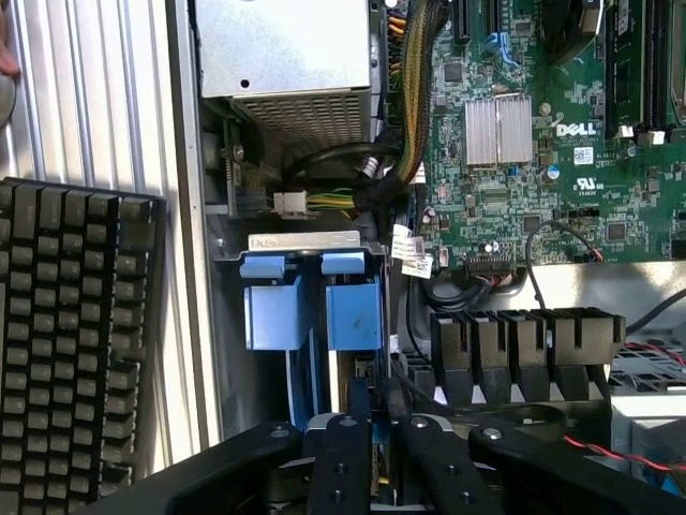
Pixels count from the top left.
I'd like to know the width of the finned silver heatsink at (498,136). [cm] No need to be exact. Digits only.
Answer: 4
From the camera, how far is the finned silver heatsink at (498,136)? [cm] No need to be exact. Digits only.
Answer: 28
